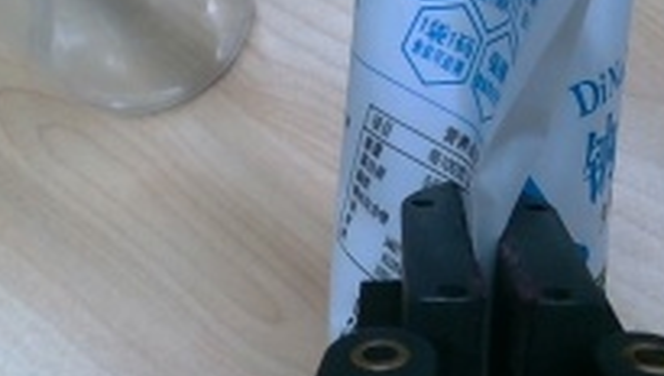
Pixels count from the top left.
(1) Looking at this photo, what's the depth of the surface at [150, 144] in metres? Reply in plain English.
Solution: Judging by eye, the surface at [150, 144] is 0.241 metres from the camera.
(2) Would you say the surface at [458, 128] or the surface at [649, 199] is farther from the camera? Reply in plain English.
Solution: Of the two, the surface at [458, 128] and the surface at [649, 199], the farther is the surface at [649, 199].
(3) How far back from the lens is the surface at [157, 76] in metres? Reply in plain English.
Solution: From where the picture was taken, the surface at [157, 76] is about 0.223 metres away.
